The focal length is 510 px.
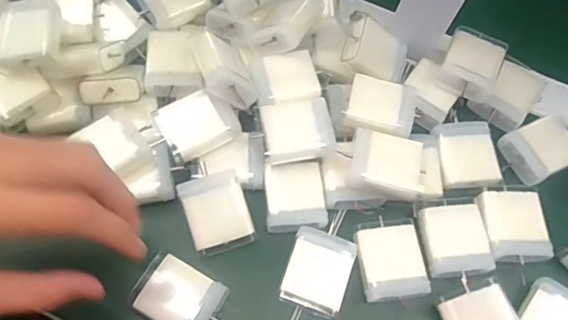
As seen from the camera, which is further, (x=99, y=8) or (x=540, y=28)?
(x=540, y=28)

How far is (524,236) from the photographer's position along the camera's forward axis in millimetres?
357

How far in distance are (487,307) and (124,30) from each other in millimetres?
342

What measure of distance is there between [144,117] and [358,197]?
0.528ft

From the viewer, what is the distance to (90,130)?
345mm

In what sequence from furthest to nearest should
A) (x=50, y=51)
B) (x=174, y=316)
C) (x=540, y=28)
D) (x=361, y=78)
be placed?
1. (x=540, y=28)
2. (x=361, y=78)
3. (x=50, y=51)
4. (x=174, y=316)

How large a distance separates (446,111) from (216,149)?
0.584 ft

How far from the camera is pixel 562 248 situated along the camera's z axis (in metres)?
0.362

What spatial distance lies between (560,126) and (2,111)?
40.5 cm

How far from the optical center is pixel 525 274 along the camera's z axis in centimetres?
35.7

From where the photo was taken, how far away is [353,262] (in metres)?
0.342

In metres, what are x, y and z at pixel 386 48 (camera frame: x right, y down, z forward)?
(0.079, -0.087, 0.404)

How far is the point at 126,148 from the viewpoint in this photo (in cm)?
33.7

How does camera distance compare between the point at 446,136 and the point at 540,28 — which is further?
the point at 540,28

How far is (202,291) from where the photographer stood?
319 mm

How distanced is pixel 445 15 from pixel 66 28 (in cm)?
27.6

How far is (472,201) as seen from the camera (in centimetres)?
36.7

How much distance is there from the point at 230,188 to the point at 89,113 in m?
0.123

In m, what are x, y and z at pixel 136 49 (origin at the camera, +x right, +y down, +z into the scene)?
(-0.116, -0.087, 0.398)

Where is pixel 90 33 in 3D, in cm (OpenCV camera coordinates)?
(-14.8, -9.7, 38.6)

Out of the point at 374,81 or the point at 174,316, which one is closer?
the point at 174,316

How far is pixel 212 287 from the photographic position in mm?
320

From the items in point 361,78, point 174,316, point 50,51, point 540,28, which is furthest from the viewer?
point 540,28
